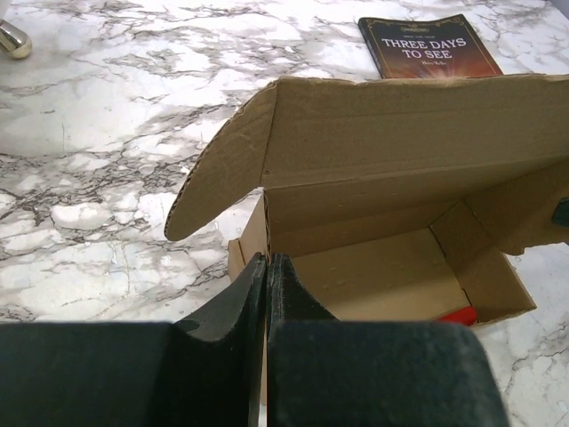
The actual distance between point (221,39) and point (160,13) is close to 76mm.
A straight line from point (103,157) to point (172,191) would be 64mm long.
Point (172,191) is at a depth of 275mm.
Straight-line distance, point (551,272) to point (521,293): 111mm.
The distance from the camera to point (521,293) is 227mm.
